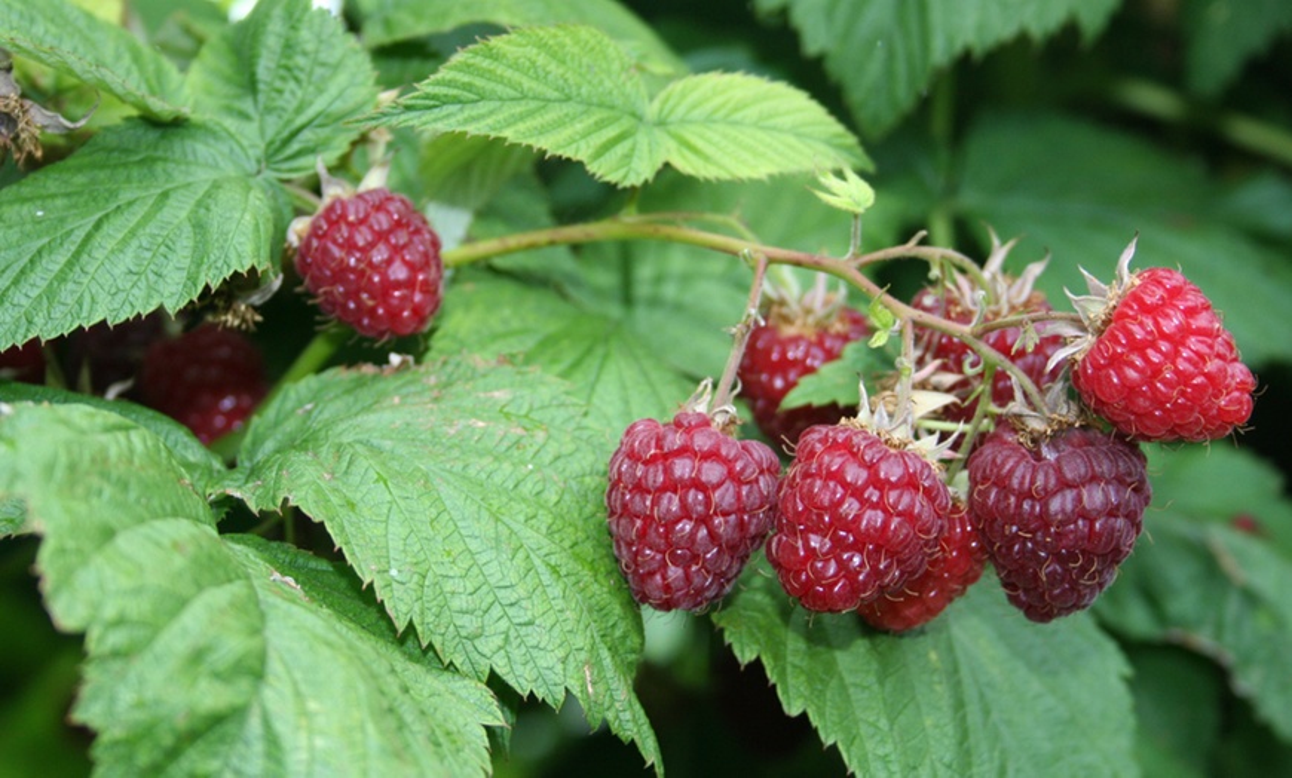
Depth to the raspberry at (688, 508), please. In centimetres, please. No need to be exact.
about 21 centimetres

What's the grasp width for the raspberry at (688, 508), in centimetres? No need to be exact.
about 2 centimetres

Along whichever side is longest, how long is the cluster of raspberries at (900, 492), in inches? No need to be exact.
about 3 inches

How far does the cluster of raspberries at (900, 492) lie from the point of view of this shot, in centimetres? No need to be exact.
about 21 centimetres

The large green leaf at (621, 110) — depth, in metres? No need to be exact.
about 0.24 metres

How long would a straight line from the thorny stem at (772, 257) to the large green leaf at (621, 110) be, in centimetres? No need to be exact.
about 3 centimetres

